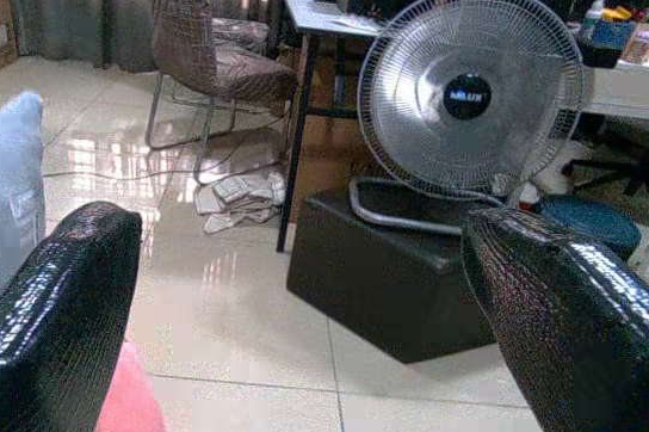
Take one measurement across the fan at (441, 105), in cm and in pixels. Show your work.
True size ≈ 44.0 cm
Endpoints: (358, 96), (577, 122)
Apparent size = √((577 - 358)² + (122 - 96)²) = 221 px
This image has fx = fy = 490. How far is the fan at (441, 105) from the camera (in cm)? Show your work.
Distance = focal length × true size / apparent size = 490 × 44.0 / 221 = 97.6 cm
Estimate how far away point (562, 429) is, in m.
0.075
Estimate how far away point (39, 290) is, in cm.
6.6
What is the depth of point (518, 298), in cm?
8.2
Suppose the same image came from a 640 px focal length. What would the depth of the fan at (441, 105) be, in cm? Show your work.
Distance = focal length × true size / apparent size = 640 × 44.0 / 221 = 127.4 cm
